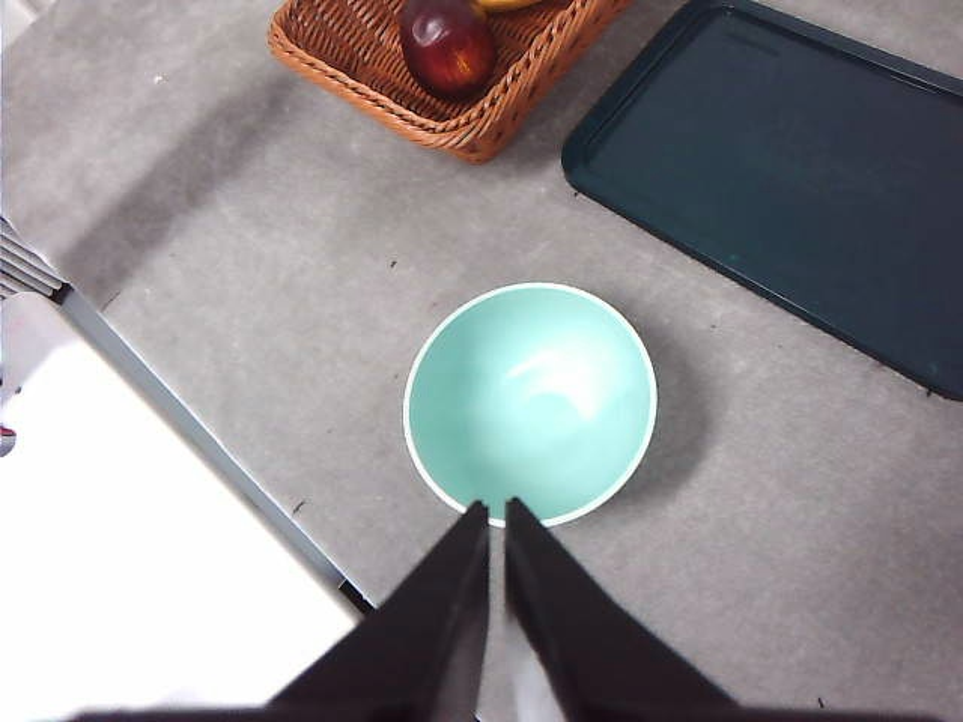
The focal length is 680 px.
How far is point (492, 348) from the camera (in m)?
0.364
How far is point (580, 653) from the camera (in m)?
0.074
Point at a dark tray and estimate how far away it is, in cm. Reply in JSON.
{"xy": [787, 151], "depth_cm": 38.5}
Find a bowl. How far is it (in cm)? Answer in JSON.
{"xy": [530, 391], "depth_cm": 37.3}
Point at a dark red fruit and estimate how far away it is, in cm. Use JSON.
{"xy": [446, 33], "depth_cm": 40.9}
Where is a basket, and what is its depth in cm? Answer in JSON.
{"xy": [342, 44], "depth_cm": 47.8}
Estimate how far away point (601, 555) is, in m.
0.334
